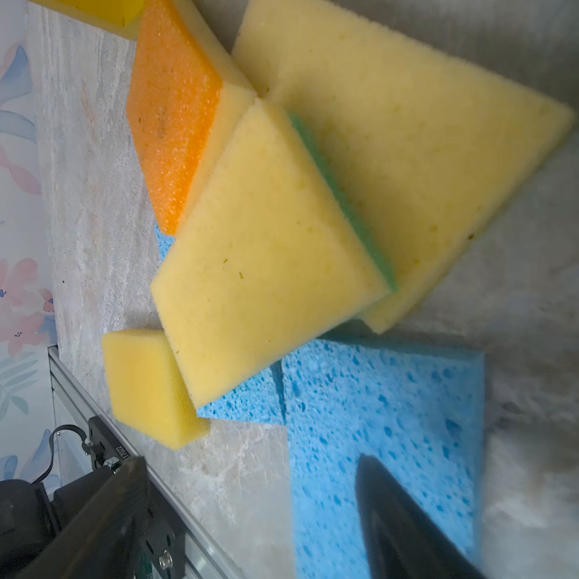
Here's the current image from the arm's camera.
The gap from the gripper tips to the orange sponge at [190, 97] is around 127 mm.
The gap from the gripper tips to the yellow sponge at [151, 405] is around 150 mm.
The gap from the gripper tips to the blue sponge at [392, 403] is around 56 mm.
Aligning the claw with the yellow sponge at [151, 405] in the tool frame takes 67 mm to the left and 81 mm down.
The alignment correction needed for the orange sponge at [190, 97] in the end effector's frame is 22 mm to the left and 93 mm up.
